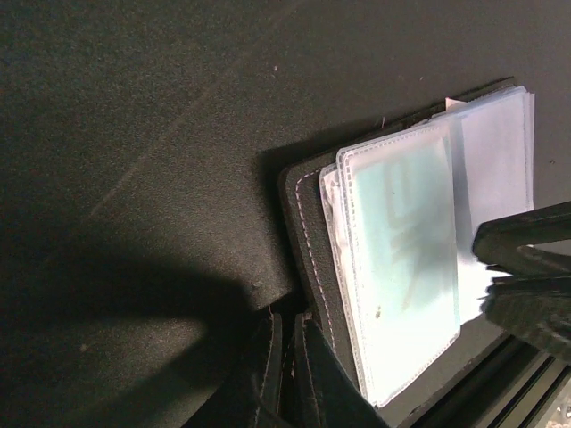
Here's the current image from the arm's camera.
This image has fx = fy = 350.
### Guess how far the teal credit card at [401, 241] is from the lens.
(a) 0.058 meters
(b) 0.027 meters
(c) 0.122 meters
c

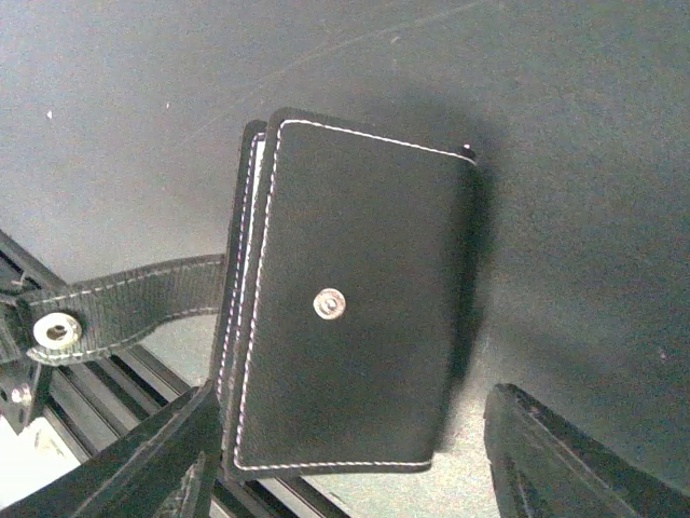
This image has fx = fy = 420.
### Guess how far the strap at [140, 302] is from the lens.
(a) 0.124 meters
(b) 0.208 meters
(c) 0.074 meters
a

